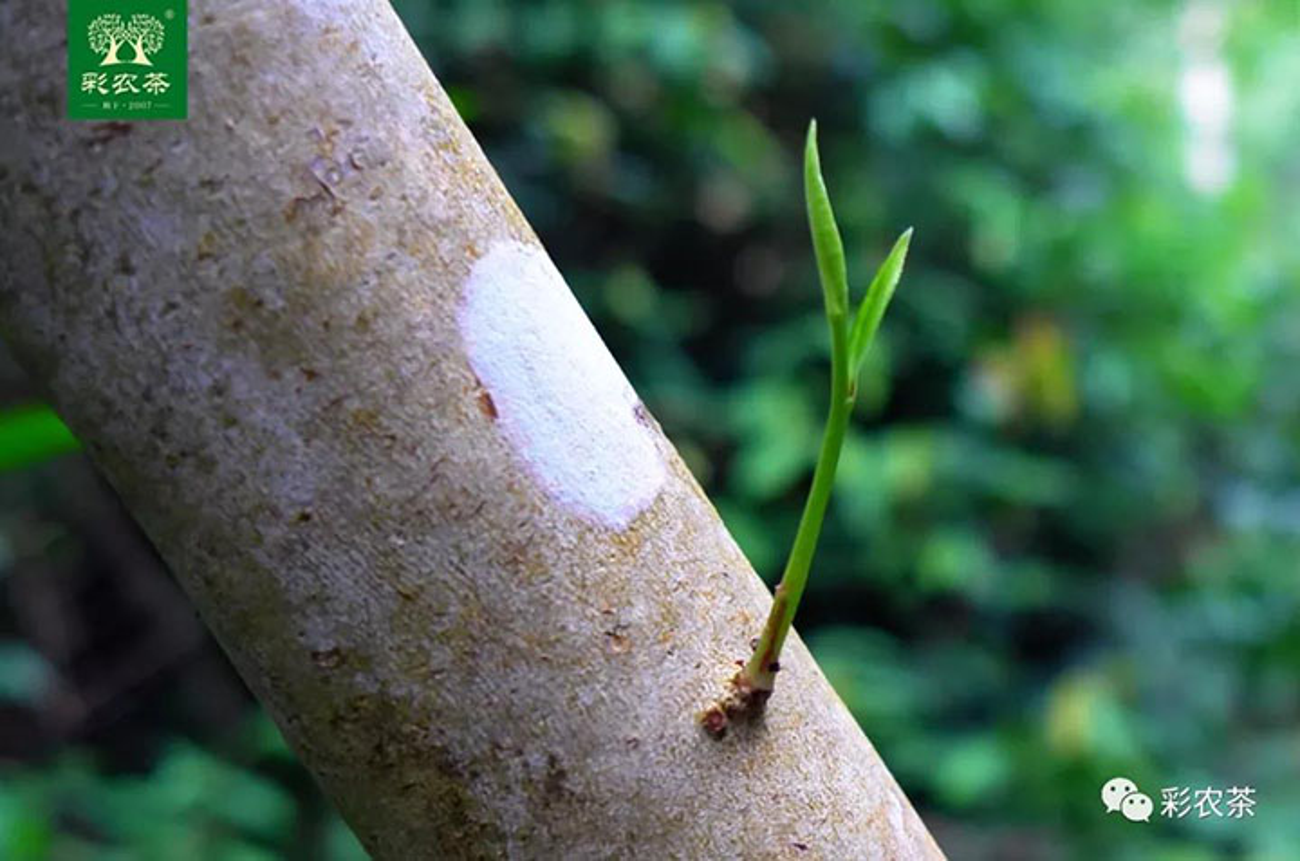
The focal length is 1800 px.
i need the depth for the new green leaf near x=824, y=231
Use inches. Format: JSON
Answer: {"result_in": 8.5}
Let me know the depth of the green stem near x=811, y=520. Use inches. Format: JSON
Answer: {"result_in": 8.6}
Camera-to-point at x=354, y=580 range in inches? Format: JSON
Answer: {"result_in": 8.5}
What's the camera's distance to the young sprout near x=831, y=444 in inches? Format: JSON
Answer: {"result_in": 8.4}
